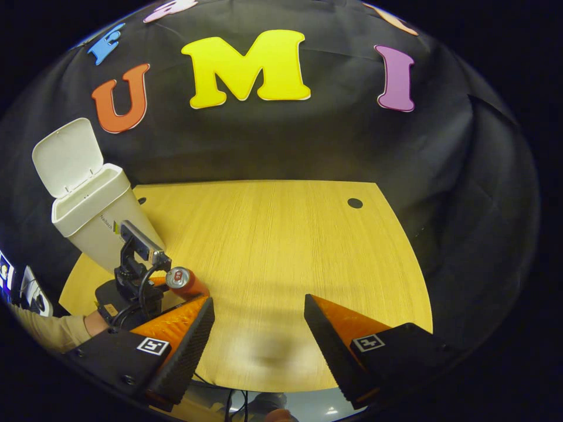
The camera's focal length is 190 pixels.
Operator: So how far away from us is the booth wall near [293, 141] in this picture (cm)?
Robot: ~57.3 cm
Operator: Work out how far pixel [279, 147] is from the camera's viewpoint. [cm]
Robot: ~59.2 cm
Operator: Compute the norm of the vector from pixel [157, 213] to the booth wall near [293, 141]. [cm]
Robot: ~56.5 cm
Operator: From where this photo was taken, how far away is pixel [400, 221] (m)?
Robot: ~0.805 m
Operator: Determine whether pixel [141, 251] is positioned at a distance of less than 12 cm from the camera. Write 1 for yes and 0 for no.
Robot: 0
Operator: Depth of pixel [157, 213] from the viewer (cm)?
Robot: ~59.0 cm
